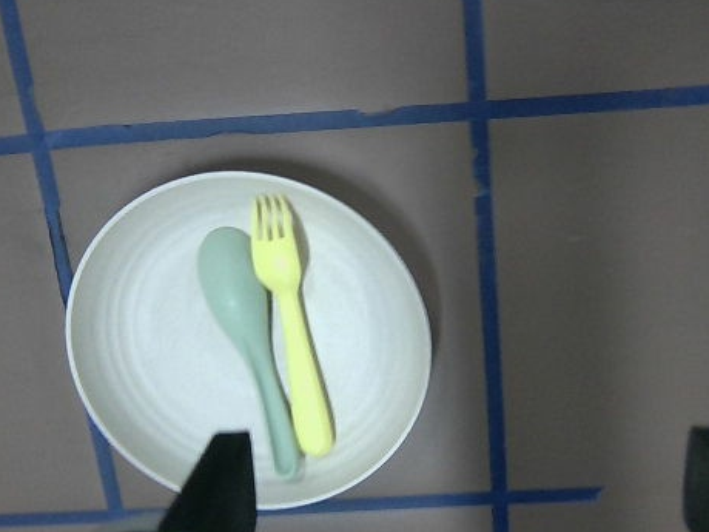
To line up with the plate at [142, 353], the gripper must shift left.
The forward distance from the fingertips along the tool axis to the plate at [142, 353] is 24.7 centimetres.
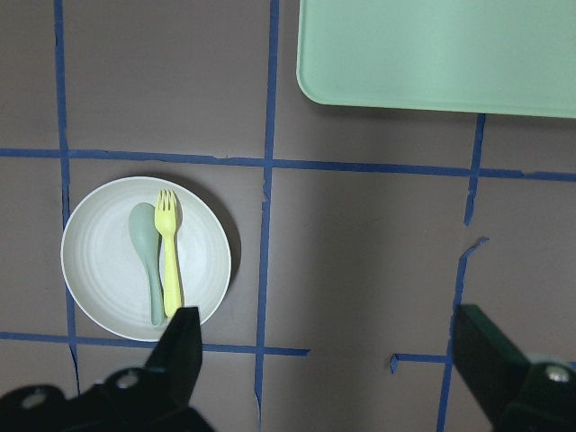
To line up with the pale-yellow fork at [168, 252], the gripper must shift left.
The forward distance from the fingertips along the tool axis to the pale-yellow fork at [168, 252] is 32.0 centimetres.
